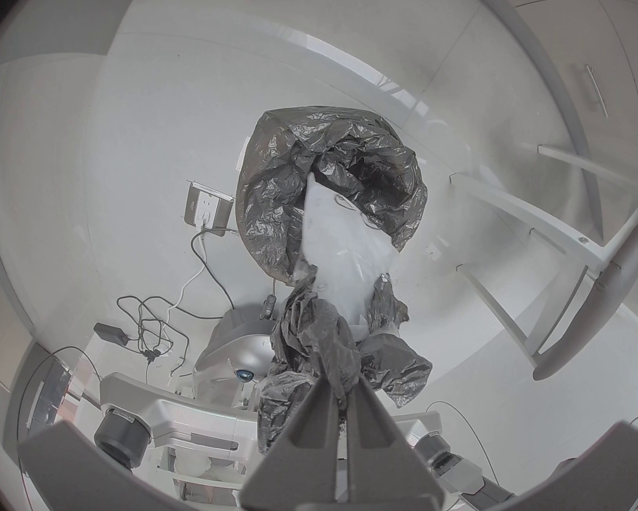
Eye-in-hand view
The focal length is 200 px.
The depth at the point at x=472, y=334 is 89.7 cm.
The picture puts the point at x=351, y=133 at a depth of 18.4 cm.
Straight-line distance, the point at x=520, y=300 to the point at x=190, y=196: 150.5 cm.
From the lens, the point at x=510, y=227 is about 53.3 cm away.
